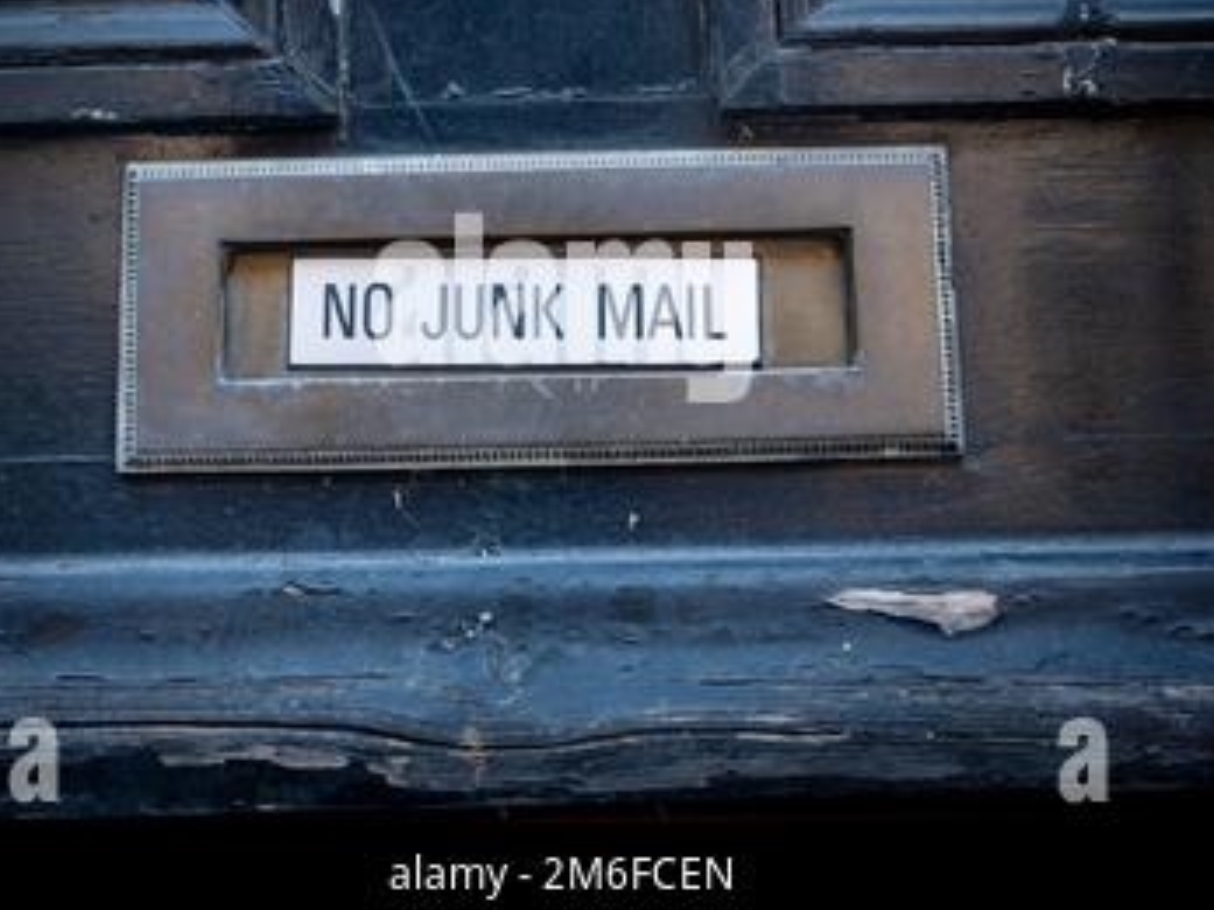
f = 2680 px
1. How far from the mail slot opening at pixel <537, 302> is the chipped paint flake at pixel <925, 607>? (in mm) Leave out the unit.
175
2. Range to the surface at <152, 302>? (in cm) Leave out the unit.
96.9
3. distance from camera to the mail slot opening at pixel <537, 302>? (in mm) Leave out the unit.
962
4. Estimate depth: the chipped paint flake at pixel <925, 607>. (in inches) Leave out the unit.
37.0
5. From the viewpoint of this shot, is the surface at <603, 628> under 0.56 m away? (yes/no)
No
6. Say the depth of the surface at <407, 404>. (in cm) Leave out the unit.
96.0
